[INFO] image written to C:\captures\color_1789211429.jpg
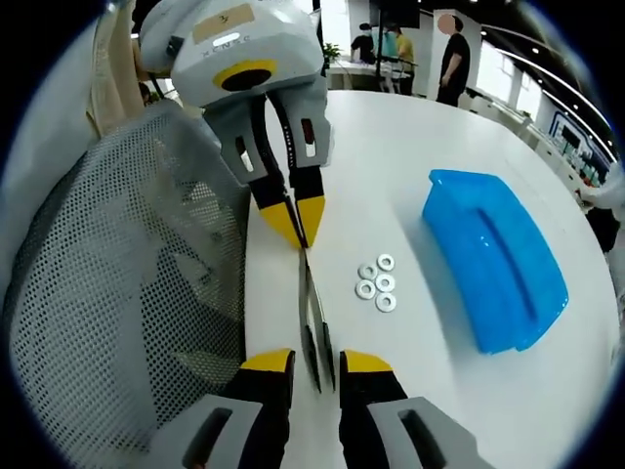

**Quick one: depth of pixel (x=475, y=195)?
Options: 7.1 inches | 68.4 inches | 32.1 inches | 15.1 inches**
7.1 inches

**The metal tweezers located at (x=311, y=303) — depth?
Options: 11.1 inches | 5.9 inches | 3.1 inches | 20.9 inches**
5.9 inches

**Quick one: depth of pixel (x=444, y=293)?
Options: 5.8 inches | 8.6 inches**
5.8 inches

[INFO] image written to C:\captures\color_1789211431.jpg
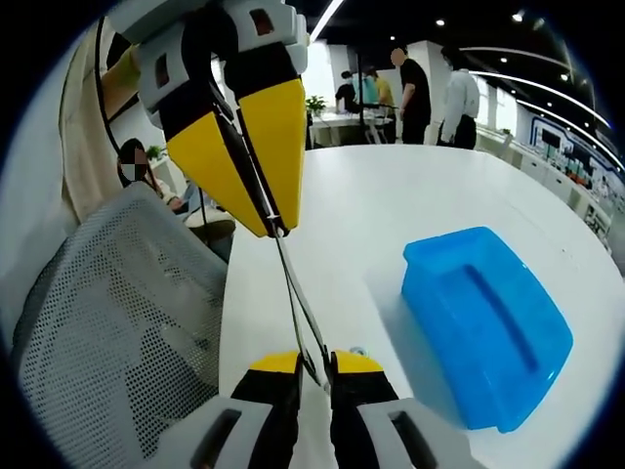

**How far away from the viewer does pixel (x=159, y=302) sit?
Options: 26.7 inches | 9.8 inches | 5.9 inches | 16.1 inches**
5.9 inches

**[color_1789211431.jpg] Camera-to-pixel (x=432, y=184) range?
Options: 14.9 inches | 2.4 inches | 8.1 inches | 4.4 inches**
14.9 inches

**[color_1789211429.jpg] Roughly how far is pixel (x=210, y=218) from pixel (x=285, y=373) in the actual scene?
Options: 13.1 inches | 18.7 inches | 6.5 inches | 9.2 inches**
6.5 inches

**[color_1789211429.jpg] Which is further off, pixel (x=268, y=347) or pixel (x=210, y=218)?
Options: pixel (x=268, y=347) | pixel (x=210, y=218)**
pixel (x=210, y=218)

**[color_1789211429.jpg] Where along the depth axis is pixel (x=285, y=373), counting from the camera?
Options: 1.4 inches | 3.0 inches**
3.0 inches

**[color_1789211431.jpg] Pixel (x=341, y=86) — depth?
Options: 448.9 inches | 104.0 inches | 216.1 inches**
104.0 inches

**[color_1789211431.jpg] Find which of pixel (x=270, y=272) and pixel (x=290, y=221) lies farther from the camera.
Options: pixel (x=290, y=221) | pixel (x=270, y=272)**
pixel (x=270, y=272)

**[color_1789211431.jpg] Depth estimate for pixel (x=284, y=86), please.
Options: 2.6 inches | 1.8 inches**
1.8 inches

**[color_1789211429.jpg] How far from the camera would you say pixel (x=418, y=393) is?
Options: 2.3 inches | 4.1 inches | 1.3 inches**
4.1 inches

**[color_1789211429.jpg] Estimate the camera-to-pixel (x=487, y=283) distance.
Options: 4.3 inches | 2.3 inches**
4.3 inches

